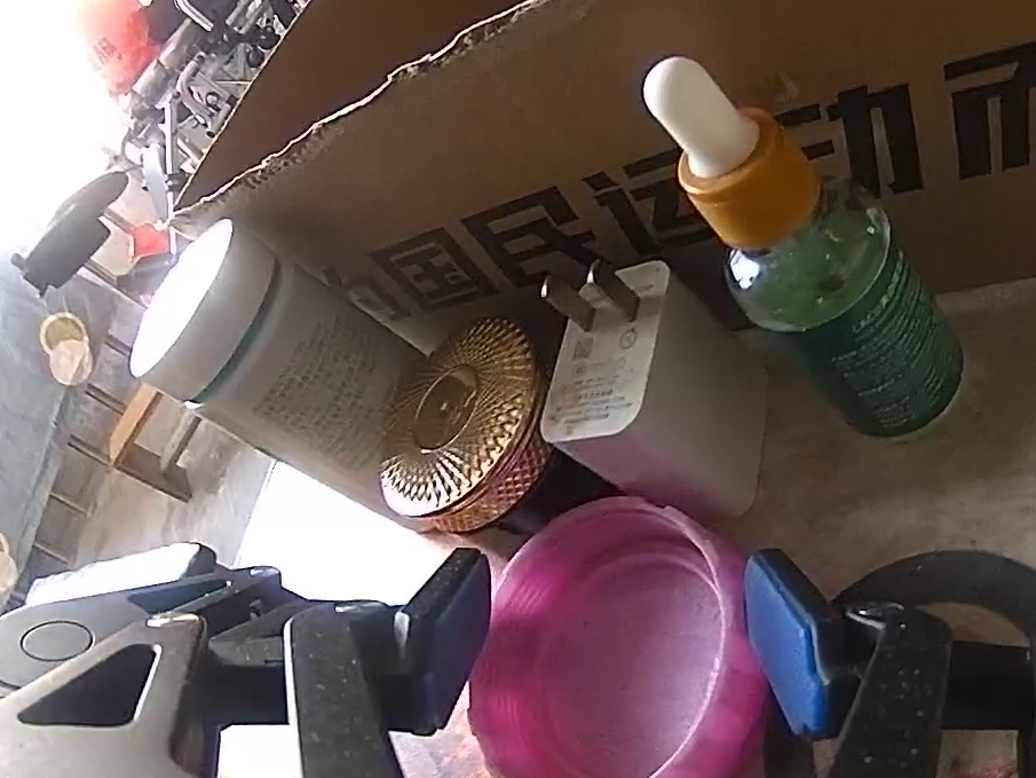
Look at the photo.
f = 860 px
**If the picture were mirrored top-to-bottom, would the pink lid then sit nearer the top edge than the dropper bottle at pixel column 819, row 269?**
yes

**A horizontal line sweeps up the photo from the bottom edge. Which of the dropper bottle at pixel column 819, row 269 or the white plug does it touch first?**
the white plug

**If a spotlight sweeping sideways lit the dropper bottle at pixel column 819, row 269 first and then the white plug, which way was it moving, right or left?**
left

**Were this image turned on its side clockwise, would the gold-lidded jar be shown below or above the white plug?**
above

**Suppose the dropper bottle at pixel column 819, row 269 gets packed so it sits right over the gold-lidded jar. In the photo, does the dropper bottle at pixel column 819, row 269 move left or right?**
left

